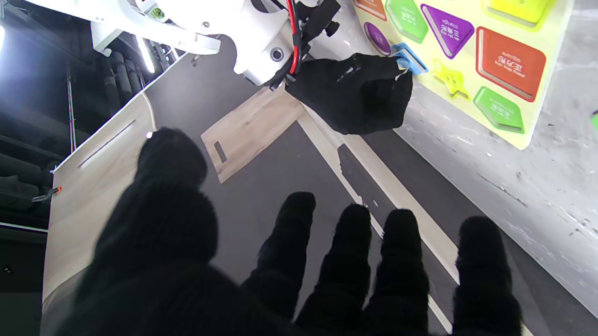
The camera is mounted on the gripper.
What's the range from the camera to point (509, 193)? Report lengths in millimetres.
315
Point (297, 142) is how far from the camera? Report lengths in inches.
28.2
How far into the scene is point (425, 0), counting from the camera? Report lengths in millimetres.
212
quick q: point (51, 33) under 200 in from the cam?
yes
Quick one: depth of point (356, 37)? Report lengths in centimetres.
36.3
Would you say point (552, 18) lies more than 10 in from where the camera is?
no
